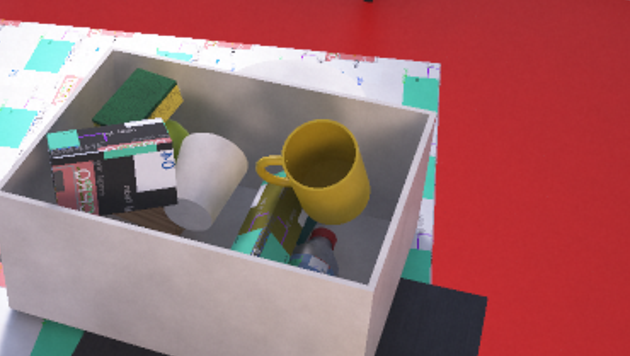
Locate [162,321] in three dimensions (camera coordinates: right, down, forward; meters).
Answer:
(-0.159, 0.150, 1.109)

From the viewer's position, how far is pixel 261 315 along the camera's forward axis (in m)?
1.061

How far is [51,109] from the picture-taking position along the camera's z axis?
1473 mm

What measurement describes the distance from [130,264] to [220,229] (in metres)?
0.239

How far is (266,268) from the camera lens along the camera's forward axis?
1019mm

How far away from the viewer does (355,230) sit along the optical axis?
1.313 metres

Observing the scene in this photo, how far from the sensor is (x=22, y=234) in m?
1.090

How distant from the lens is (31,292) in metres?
1.144

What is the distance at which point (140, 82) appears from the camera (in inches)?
48.57

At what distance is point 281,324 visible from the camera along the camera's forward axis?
1.060 m

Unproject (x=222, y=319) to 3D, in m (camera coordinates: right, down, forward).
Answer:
(-0.094, 0.143, 1.081)

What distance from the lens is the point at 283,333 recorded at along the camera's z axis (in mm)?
1067

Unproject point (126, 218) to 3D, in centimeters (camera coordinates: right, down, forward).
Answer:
(-22.9, 5.0, 129.5)

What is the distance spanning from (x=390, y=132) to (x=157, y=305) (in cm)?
34.5
